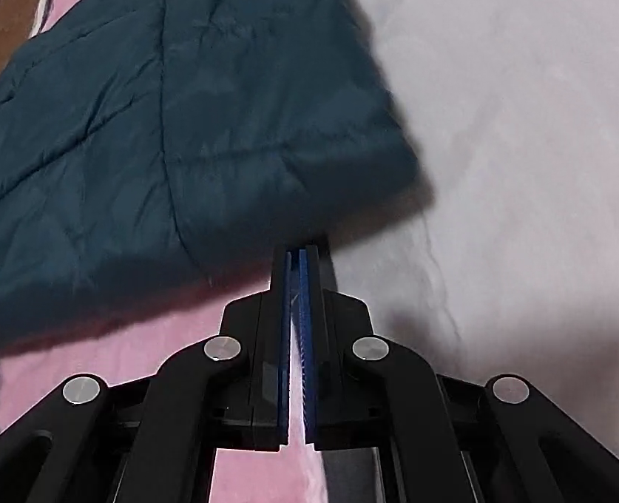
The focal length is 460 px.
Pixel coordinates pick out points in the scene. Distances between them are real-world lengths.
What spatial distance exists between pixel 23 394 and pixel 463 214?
39.0 centimetres

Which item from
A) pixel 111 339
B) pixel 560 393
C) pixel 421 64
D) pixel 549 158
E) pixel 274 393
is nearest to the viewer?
pixel 274 393

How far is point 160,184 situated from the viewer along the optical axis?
0.685 ft

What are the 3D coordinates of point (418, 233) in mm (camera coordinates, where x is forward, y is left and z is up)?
(222, -54, 8)

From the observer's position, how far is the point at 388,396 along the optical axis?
2.89 inches

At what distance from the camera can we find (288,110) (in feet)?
0.647

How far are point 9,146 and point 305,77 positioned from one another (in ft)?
0.781

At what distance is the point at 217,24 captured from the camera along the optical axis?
0.228m

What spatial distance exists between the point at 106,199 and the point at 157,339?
8.8cm

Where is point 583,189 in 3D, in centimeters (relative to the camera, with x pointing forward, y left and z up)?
(18.4, -13.1, 2.2)

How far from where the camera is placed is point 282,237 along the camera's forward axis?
204mm

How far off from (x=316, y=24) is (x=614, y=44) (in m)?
0.166

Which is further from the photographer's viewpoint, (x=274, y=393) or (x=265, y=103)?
(x=265, y=103)

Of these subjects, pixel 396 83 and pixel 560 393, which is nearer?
pixel 560 393

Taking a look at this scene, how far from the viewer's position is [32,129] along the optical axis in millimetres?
263

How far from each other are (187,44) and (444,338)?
0.207 meters

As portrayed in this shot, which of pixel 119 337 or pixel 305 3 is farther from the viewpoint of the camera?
pixel 119 337

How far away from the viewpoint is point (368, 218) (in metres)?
0.230

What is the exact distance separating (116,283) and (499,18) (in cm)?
26.3

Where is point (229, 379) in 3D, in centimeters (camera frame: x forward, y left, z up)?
(8.0, 1.4, -2.4)

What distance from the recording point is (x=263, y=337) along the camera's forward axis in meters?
0.092

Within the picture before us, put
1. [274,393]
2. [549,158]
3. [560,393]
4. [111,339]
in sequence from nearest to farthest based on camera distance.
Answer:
[274,393] < [560,393] < [549,158] < [111,339]

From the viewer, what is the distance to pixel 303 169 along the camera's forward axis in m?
0.187
